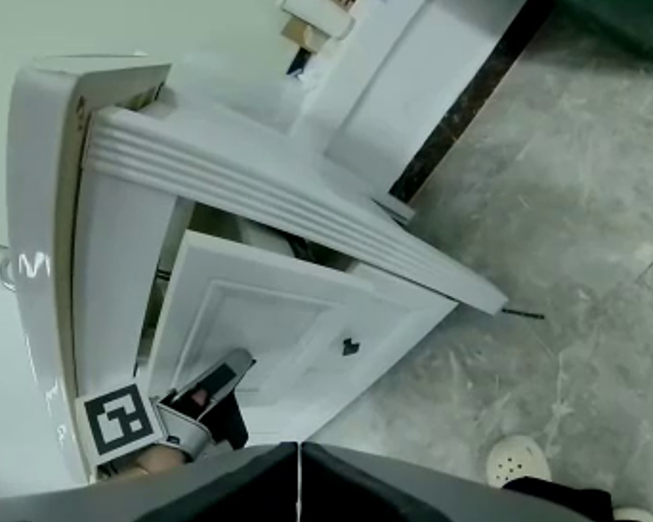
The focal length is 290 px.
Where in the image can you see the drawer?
(273, 316)

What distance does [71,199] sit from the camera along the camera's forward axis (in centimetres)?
19.8

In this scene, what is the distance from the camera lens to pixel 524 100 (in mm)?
666

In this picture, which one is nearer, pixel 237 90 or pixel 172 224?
pixel 172 224

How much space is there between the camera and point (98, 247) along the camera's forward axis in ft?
0.783

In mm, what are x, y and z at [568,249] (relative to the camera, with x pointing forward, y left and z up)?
(512, -499, 38)

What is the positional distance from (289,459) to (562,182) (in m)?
0.753

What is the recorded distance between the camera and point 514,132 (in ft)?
2.206

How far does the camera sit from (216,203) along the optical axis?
26.5 centimetres

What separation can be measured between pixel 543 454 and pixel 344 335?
0.457 meters

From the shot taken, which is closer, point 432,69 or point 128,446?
point 128,446

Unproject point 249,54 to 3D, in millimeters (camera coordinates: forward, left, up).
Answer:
(705, 200, 571)

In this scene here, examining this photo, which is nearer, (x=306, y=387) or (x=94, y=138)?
(x=94, y=138)

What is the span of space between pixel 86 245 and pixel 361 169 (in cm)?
69.0

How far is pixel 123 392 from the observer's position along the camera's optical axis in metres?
0.203

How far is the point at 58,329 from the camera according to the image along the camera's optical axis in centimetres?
23.3

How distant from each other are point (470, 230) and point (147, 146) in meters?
0.714

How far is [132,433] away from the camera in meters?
0.183
